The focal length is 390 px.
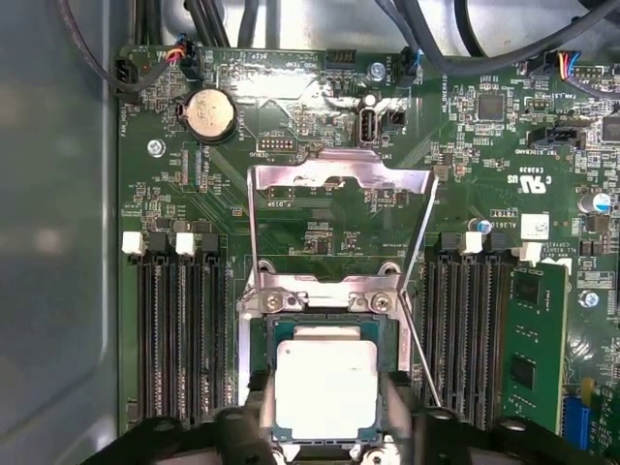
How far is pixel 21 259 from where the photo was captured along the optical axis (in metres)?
0.110

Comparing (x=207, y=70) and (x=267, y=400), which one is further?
(x=207, y=70)

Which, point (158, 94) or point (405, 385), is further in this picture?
point (158, 94)

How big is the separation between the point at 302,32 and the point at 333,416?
0.569ft

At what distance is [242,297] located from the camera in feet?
0.546

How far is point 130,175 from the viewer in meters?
0.164

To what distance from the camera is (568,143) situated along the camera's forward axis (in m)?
0.170

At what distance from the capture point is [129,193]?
16.5 centimetres

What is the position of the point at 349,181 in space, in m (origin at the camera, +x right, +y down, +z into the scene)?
(0.018, -0.024, 0.168)

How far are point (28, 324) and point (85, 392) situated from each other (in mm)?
46

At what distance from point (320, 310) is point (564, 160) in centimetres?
12.9

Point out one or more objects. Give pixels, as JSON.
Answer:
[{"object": "cpu cover", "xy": [339, 171]}]

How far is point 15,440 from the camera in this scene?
4.28 inches

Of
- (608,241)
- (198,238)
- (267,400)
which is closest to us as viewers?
(267,400)

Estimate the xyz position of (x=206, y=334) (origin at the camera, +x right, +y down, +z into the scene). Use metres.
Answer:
(-0.044, 0.042, 0.166)

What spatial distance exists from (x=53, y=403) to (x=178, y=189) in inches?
3.54

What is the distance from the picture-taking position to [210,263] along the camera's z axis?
16.0 centimetres

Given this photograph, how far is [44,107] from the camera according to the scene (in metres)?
0.119
